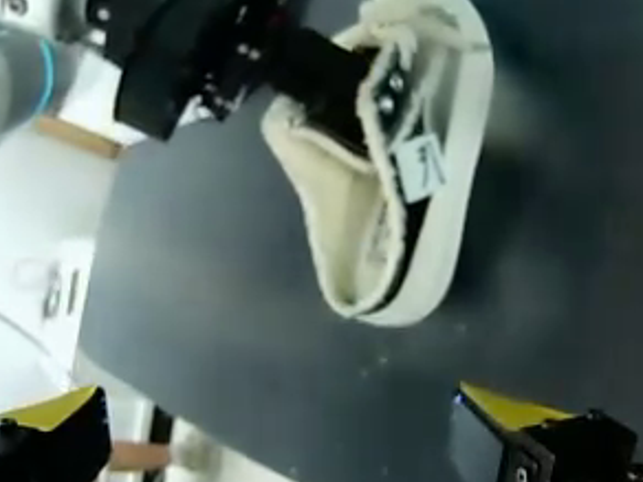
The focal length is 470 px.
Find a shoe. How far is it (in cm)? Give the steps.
Pixel: (362, 236)
Opposite edges: (263, 122), (474, 166)
Span in pixels = sqrt((474 - 263)^2 + (166 - 122)^2) = 216 px
Real span ≈ 13.8 cm
Distance = focal length * real span / span in pixels = 470 * 13.8 / 216 = 30.0 cm
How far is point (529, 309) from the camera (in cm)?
23.4
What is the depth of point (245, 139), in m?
0.510
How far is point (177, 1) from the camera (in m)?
0.196
